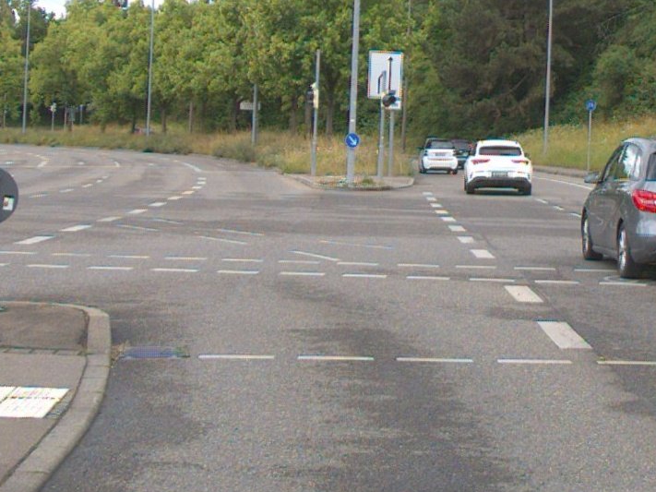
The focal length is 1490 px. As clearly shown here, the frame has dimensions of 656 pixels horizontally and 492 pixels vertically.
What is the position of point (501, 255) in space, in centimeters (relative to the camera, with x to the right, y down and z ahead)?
(226, 12, 1941)

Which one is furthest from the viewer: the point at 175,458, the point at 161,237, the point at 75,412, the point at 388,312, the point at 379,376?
the point at 161,237

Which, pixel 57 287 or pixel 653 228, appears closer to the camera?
pixel 57 287

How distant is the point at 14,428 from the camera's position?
763 centimetres

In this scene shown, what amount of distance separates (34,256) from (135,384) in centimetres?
936

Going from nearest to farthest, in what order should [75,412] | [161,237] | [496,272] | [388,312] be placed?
[75,412], [388,312], [496,272], [161,237]

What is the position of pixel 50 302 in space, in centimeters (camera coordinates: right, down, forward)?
(-239, 45, 1313)

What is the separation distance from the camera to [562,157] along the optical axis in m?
75.3

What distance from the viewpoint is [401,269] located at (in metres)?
17.1

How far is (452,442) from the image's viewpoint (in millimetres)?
7444

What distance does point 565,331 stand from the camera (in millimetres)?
11607

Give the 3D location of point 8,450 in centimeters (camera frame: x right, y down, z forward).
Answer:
(-147, 90, 711)

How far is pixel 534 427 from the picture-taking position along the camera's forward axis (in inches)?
308

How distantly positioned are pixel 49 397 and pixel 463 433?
7.73 feet

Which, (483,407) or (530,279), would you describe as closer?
(483,407)

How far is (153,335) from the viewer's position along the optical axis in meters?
11.2

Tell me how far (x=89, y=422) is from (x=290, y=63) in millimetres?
53313

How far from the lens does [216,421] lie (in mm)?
8056

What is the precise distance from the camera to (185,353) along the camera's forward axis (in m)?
10.5

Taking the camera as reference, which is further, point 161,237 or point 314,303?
point 161,237

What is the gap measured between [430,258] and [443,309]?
586 centimetres

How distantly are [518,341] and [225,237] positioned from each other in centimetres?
1155

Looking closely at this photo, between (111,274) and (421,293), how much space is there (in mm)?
3489
